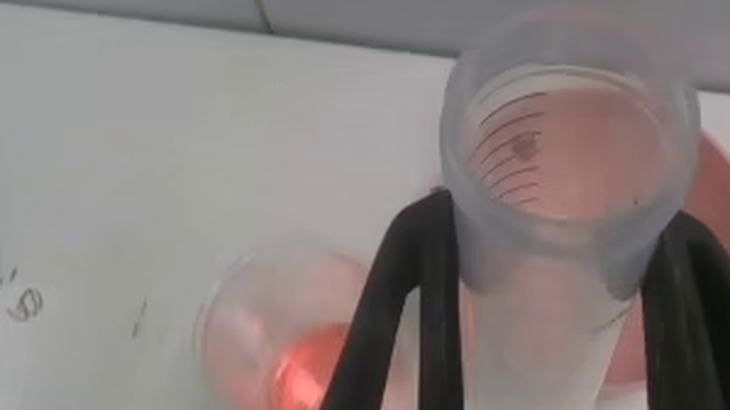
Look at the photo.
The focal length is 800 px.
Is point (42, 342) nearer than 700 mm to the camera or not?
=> Yes
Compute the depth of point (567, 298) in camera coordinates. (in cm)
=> 11.3
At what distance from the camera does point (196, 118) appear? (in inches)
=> 19.4
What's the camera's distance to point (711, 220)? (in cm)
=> 35.9
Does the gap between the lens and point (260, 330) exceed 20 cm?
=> Yes
